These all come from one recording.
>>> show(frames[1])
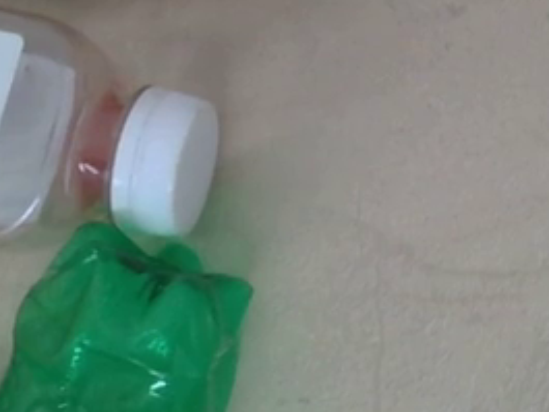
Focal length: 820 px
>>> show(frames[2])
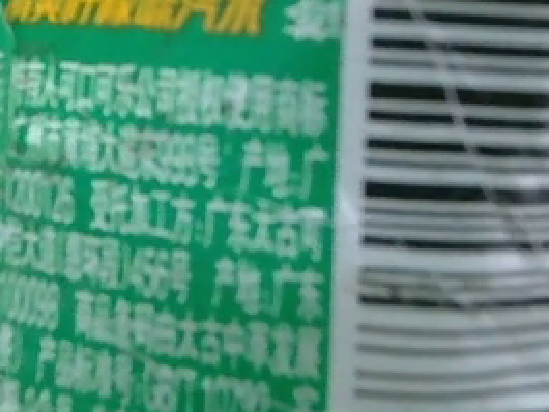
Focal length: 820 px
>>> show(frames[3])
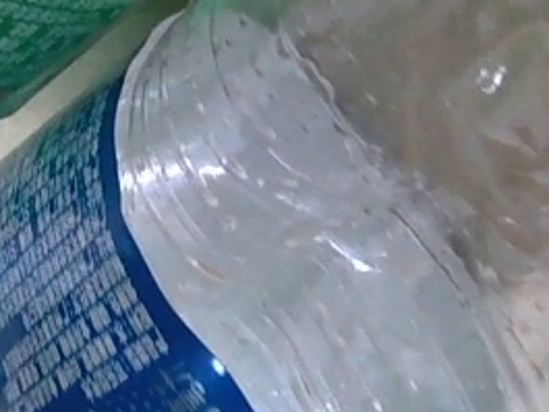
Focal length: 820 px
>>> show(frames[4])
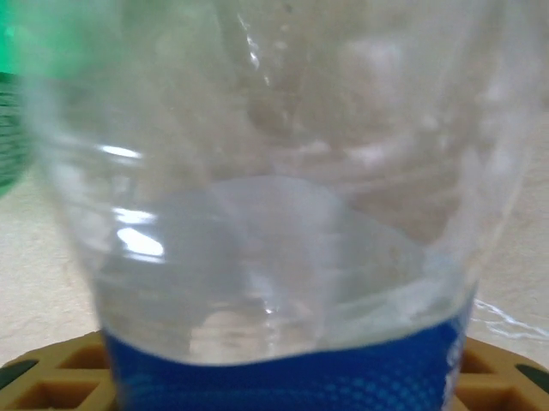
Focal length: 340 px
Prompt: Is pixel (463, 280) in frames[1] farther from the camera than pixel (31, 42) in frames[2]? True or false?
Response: true

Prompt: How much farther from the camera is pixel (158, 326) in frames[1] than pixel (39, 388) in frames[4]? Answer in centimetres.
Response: 14.3 centimetres

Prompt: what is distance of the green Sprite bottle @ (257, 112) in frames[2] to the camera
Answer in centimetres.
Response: 4.3 centimetres

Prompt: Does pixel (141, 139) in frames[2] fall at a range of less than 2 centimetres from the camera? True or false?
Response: false

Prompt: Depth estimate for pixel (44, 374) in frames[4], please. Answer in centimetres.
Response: 6.0 centimetres

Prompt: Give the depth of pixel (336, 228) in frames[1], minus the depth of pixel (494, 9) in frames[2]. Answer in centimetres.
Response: 20.3 centimetres

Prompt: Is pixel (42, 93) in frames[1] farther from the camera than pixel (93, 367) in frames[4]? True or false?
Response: true

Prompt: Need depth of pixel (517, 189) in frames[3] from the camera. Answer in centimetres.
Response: 7.7 centimetres

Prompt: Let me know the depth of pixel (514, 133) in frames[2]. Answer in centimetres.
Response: 4.2 centimetres

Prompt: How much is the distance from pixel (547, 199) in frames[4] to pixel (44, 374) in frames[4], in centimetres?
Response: 14.5 centimetres

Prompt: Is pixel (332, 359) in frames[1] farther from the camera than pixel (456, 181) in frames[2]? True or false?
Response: true

